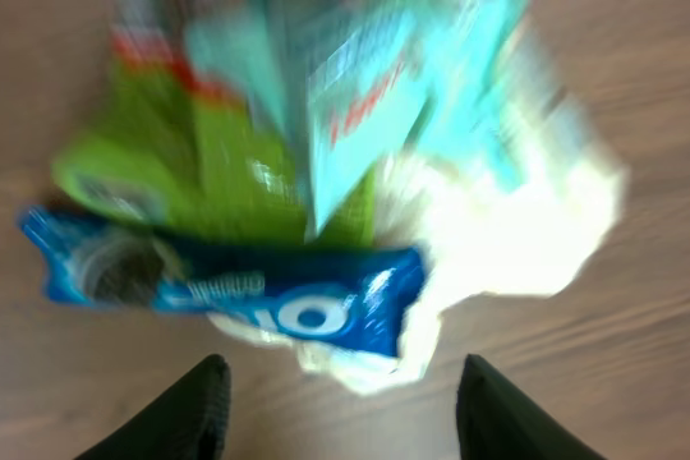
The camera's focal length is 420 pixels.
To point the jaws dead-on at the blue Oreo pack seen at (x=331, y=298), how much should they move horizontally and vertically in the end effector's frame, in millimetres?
Go 2 mm left and 27 mm down.
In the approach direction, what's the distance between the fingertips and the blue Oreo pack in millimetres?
Still 69 mm.
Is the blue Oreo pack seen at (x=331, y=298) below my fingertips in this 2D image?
No.
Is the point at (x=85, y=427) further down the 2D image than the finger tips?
Yes.
